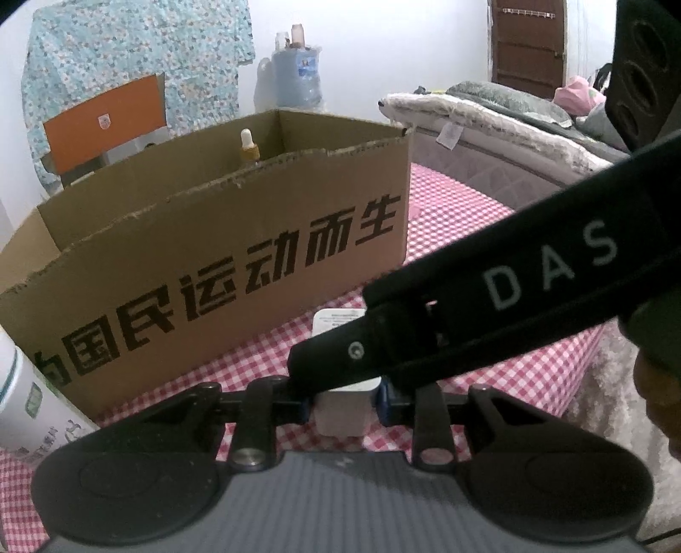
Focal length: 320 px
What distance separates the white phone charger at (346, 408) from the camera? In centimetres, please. The camera is 11.6 cm from the white phone charger at (346, 408).
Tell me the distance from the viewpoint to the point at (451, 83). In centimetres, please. Estimated at 212.0 cm.
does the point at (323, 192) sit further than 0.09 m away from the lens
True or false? true
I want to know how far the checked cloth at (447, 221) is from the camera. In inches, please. About 12.4 in from the camera.
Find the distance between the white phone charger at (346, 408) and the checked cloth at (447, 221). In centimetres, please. Close to 25.6 cm.
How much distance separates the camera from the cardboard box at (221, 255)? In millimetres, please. About 162 mm.
